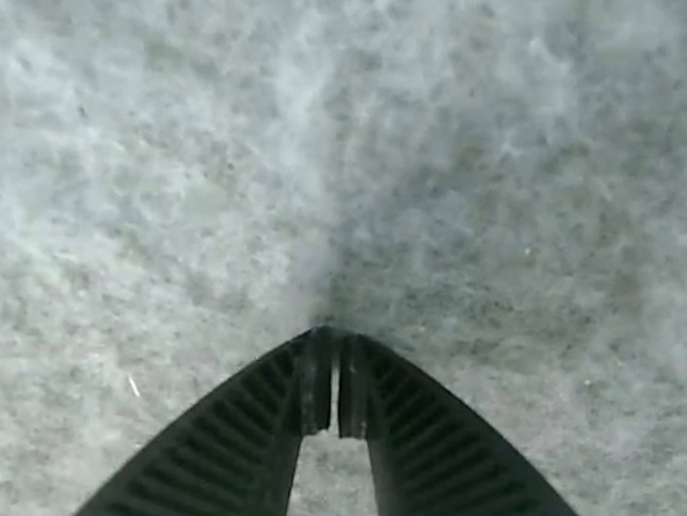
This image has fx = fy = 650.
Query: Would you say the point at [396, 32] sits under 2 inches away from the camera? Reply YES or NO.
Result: NO
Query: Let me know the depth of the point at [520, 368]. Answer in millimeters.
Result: 118
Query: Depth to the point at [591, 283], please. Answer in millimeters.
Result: 107
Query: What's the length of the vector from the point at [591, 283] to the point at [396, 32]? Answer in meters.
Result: 0.052
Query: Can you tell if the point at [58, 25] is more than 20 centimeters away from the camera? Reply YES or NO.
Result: NO
